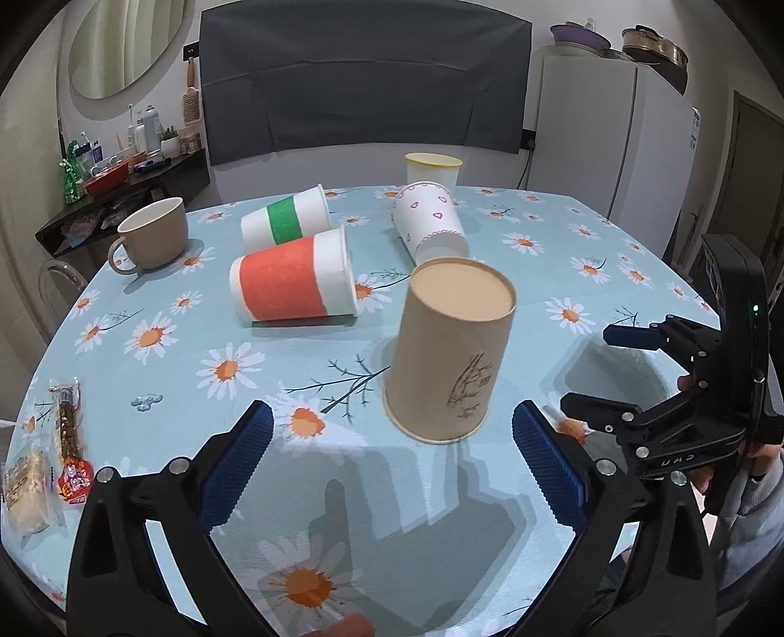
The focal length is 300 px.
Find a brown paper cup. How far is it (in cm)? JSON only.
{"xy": [449, 351], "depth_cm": 12.6}
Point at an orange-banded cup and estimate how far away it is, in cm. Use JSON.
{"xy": [294, 280], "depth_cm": 19.5}
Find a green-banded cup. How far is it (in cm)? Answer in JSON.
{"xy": [287, 221], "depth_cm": 26.9}
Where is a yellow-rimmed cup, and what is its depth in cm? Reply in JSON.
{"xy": [432, 169], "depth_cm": 31.9}
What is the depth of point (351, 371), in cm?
20.1
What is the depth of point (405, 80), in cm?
76.1
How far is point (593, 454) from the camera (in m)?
0.15
